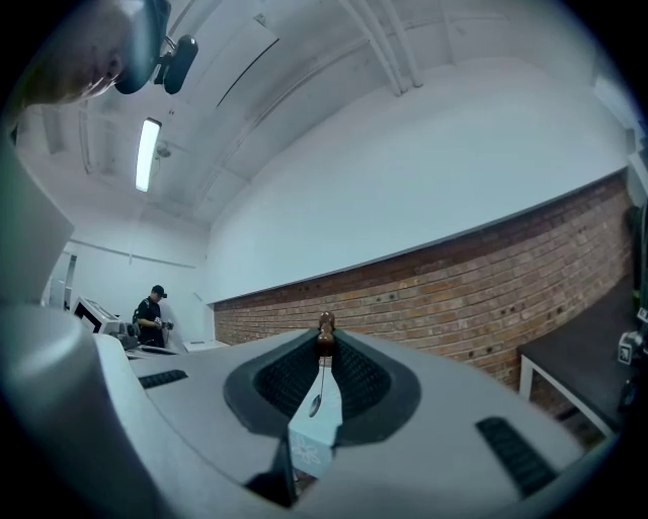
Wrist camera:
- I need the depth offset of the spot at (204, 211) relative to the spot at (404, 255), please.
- 1629 mm
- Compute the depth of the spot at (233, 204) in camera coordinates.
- 2264 mm
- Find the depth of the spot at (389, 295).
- 856 mm
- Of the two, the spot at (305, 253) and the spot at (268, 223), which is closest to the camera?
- The spot at (305, 253)
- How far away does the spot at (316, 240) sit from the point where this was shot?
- 1075 mm
